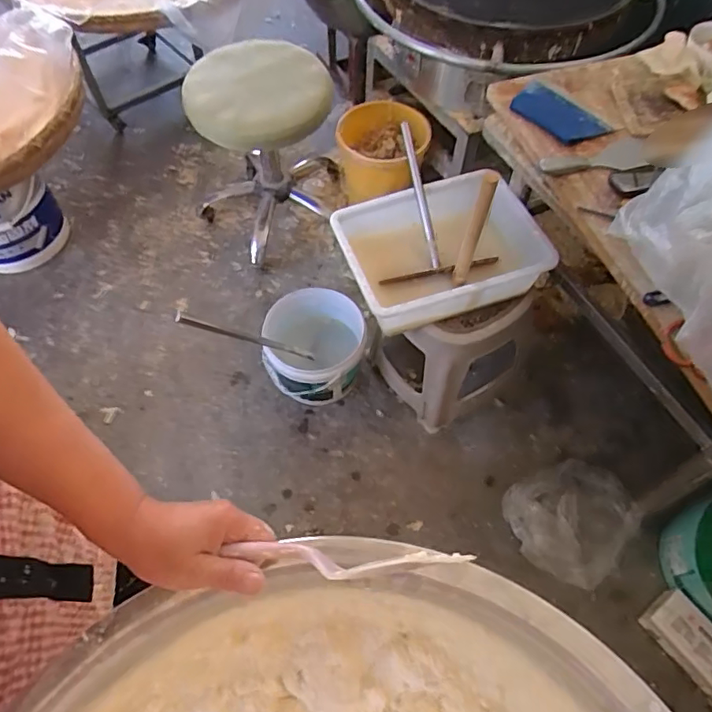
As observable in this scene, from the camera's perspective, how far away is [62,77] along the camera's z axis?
1.241m

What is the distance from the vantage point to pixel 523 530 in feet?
3.565

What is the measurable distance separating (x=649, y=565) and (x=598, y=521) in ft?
0.422

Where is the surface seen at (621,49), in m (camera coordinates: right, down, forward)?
(0.504, -0.582, 1.039)

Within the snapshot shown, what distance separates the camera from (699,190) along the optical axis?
25.51 inches

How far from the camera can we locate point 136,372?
1383 millimetres

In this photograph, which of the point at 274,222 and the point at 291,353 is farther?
the point at 274,222

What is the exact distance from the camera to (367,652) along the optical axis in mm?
473

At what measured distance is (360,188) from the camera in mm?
1606

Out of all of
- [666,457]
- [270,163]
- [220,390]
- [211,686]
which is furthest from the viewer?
[270,163]

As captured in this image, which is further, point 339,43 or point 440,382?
point 339,43

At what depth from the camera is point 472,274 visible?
1042mm

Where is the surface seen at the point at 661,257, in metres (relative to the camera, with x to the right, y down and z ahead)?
(0.387, -0.125, 0.693)

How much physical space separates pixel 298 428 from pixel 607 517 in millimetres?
688

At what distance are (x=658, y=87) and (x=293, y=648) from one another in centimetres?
104.0

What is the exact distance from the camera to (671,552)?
1.069 m

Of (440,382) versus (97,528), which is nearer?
(97,528)

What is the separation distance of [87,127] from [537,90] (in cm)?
157.9

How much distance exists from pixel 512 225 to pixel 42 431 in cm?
87.2

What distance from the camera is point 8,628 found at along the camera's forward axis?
43.5 cm

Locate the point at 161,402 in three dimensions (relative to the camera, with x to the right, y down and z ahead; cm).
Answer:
(-47.6, 11.3, 134.2)

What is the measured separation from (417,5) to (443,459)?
92.5 centimetres

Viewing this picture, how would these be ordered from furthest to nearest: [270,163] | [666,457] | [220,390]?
1. [270,163]
2. [220,390]
3. [666,457]
